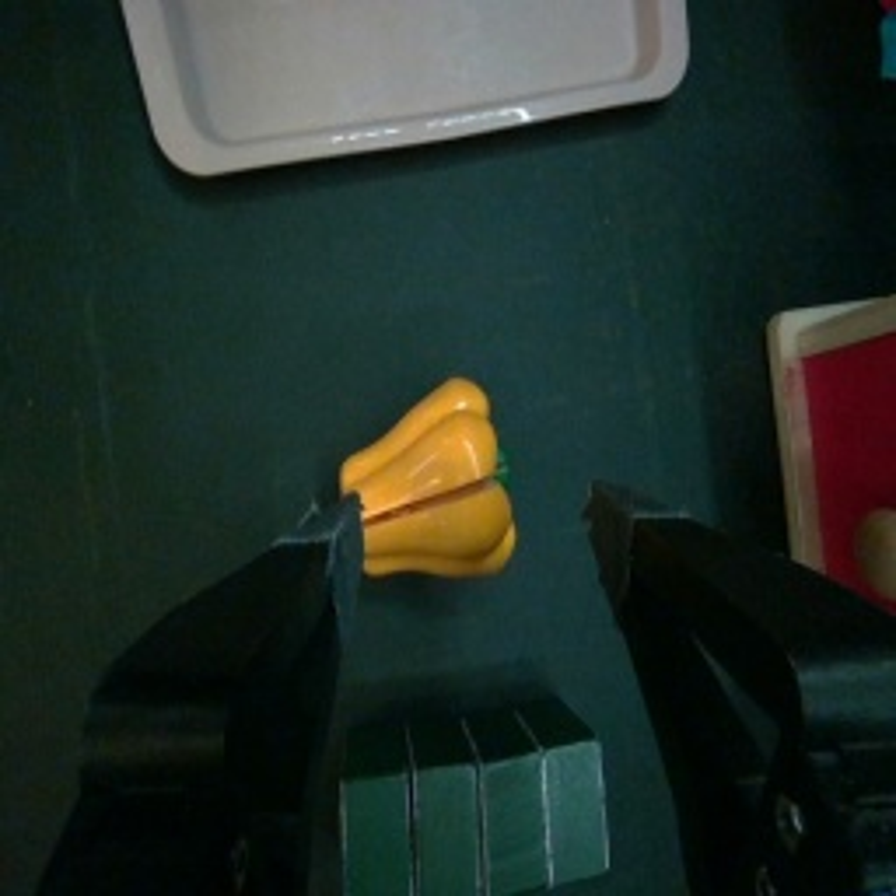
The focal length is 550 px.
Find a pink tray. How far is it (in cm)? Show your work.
Position in the image: (404, 71)
Endpoints: (141, 87), (677, 87)
Size in the image = 677 - 141 = 536 px
True size: about 22.9 cm
Distance = focal length * true size / size in the image = 550 * 22.9 / 536 = 23.5 cm
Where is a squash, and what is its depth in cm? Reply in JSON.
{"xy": [435, 481], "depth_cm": 19.5}
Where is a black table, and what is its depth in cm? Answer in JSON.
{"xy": [211, 386], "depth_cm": 21.3}
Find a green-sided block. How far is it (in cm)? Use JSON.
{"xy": [474, 813], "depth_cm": 18.8}
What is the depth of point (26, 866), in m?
0.196
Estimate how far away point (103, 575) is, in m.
0.202
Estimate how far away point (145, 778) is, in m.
0.070
